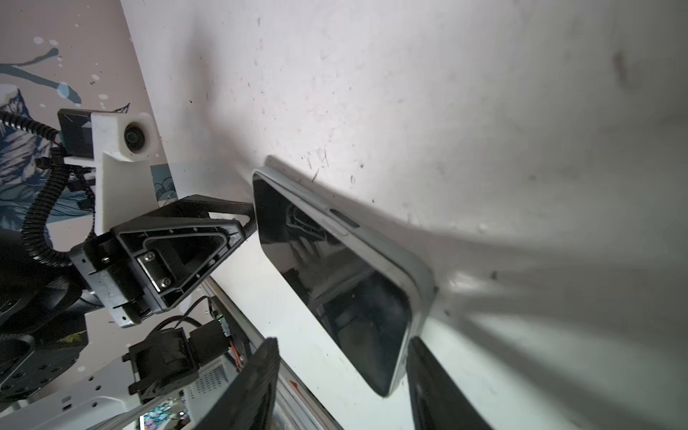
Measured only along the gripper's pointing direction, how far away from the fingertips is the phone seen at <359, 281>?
0.9 in

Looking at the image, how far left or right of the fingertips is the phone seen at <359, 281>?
right by 0.3 in

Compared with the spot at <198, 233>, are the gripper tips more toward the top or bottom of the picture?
bottom

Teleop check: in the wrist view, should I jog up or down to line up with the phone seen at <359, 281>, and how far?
up by 0.5 in

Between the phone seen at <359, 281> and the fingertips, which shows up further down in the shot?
the fingertips

